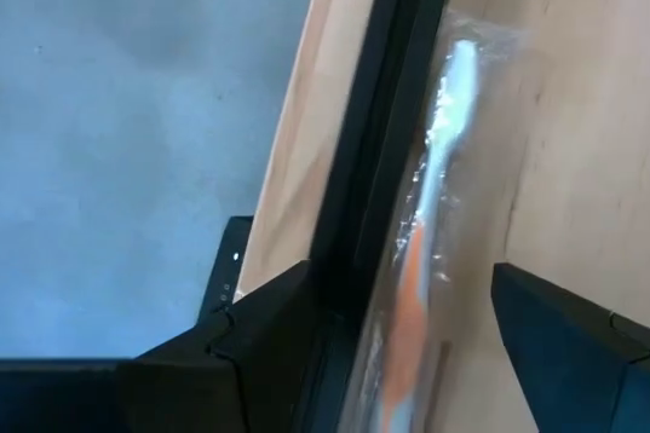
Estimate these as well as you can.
[request] How big is the gap between the gripper tips and the black frame rail at column 369, row 142 in centimeters? Round it.
[reply] ~4 cm.
[request] What move do the gripper fingers need, in their own frame, to reach the wrapped toothbrush at column 447, row 107 in centimeters? Round it.
[reply] 1 cm to the right, 5 cm up and 3 cm forward.
